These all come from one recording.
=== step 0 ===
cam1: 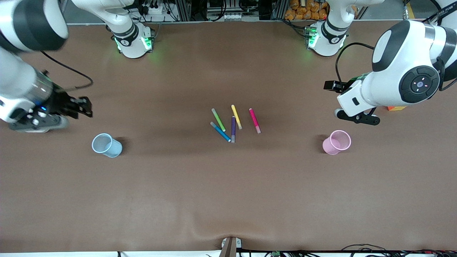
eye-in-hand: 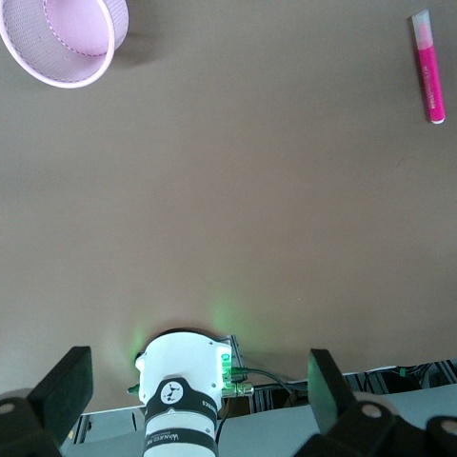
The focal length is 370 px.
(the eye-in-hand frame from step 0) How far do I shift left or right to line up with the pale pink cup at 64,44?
left: 0.153 m
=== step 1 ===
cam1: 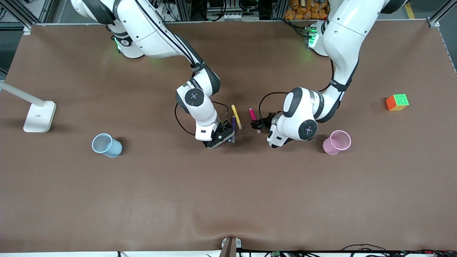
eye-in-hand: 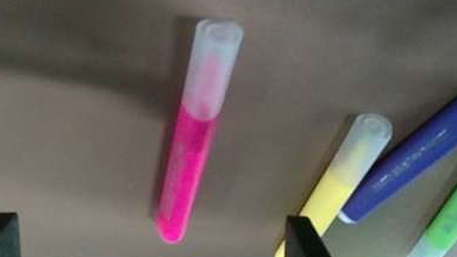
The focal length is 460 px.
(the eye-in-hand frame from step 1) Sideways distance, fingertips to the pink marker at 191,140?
right: 0.015 m
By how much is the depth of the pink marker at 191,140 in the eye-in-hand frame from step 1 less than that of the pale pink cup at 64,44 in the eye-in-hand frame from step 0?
0.200 m
